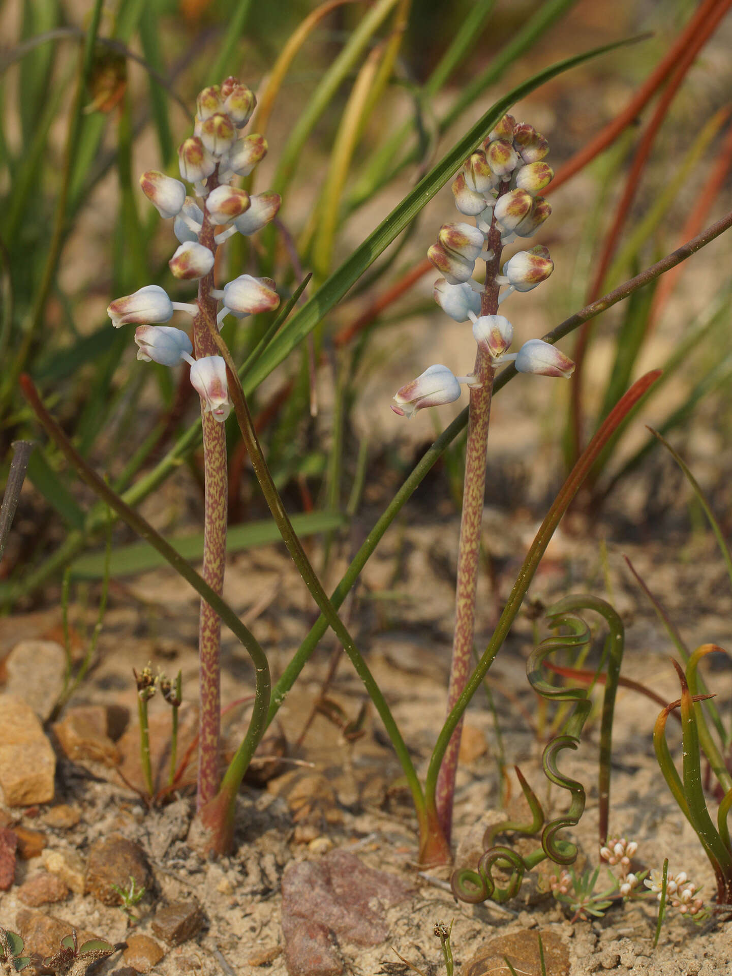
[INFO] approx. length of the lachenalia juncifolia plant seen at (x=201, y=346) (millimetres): 103
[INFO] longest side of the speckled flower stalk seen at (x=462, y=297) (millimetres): 110
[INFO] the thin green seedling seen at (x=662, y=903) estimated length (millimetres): 15
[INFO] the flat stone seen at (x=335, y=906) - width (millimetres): 21
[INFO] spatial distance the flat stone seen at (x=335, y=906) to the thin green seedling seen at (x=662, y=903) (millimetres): 55
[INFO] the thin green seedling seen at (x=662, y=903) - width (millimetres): 1
